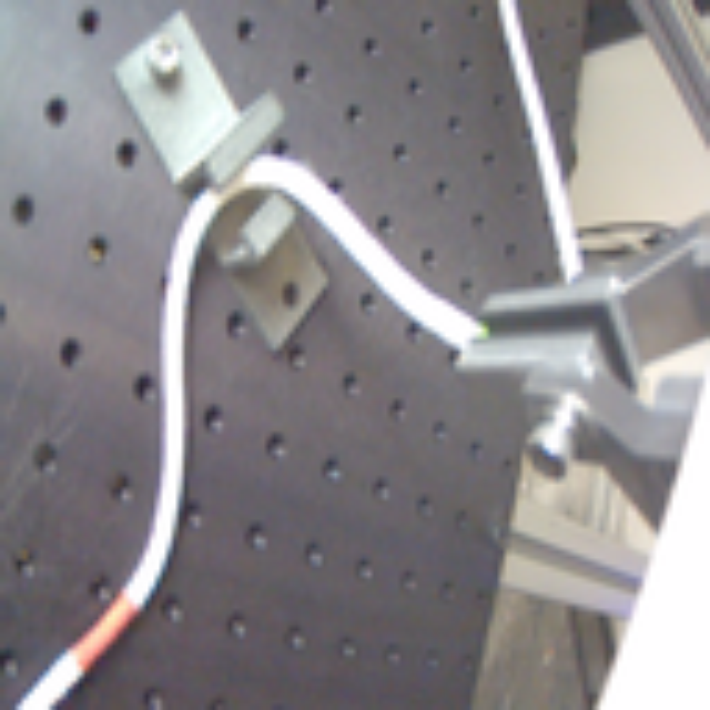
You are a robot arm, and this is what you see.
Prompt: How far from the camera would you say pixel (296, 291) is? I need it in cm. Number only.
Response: 20.3

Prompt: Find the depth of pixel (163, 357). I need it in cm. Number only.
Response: 17.6

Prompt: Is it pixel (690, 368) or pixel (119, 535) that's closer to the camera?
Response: pixel (119, 535)

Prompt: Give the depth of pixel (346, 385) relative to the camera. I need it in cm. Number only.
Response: 22.5

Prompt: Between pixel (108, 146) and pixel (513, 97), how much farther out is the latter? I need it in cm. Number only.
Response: 11.4

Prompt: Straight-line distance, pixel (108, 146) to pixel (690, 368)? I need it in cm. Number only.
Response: 89.6

